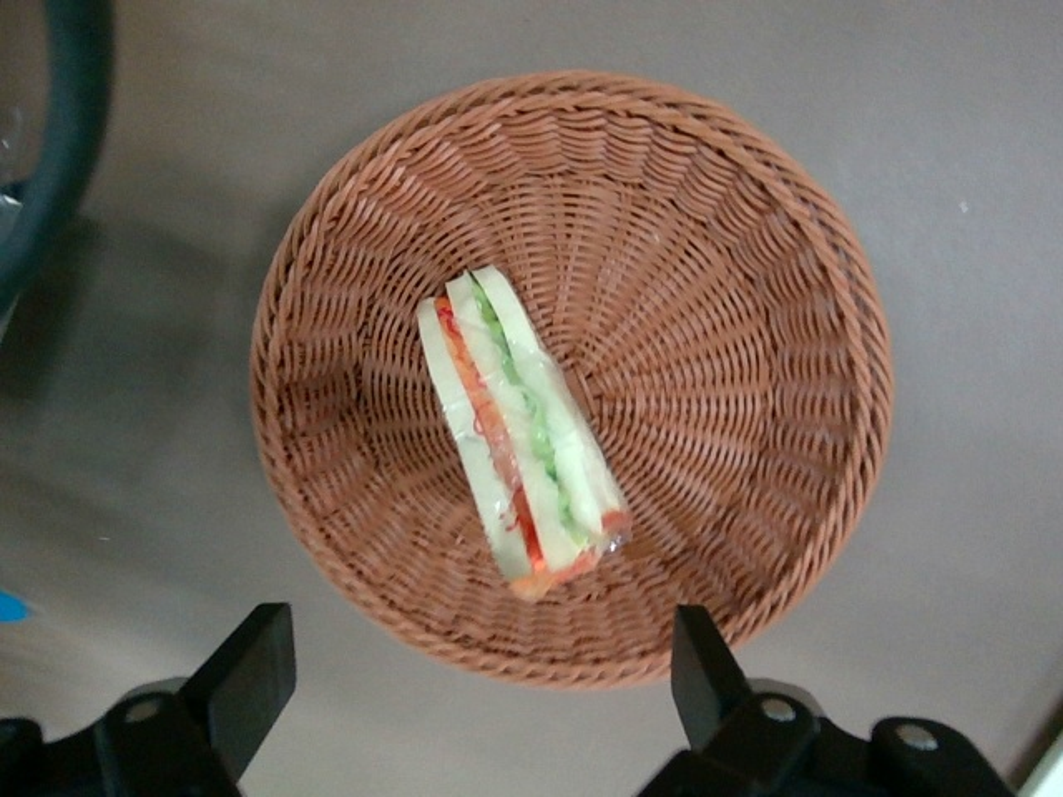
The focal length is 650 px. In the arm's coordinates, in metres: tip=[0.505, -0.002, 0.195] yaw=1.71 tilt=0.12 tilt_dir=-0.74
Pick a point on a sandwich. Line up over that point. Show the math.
Sandwich: at (519, 435)
Going straight down, the gripper lands at: (523, 493)
Offset right in the picture: about -0.004 m
Offset up in the picture: about 0.018 m
Picture right, in the arm's axes = (cos(yaw), sin(yaw)) = (cos(1.71), sin(1.71)) = (-0.139, 0.990)
Picture up, in the arm's axes = (-sin(yaw), cos(yaw)) = (-0.990, -0.139)
Move = offset right * picture right + offset up * picture up = -0.004 * (-0.139, 0.990) + 0.018 * (-0.990, -0.139) = (-0.017, -0.006) m
Target = tip + move = (0.505, -0.002) + (-0.017, -0.006) = (0.488, -0.008) m
Distance to move = sqrt((-0.017)^2 + (-0.006)^2) = 0.018 m
Already lined up (within 0.02 m)? 0.018 < 0.02, so yes
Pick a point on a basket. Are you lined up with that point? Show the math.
Basket: at (748, 332)
Going straight down, the gripper lands at: (523, 493)
Offset right in the picture: about 0.101 m
Offset up in the picture: about 0.048 m
Picture right, in the arm's axes = (cos(yaw), sin(yaw)) = (cos(1.71), sin(1.71)) = (-0.139, 0.990)
Picture up, in the arm's axes = (-sin(yaw), cos(yaw)) = (-0.990, -0.139)
Move = offset right * picture right + offset up * picture up = 0.101 * (-0.139, 0.990) + 0.048 * (-0.990, -0.139) = (-0.062, 0.093) m
Target = tip + move = (0.505, -0.002) + (-0.062, 0.093) = (0.443, 0.091) m
Distance to move = sqrt((-0.062)^2 + 0.093^2) = 0.112 m
Lined up (within 0.02 m)? 0.112 >= 0.02, so no
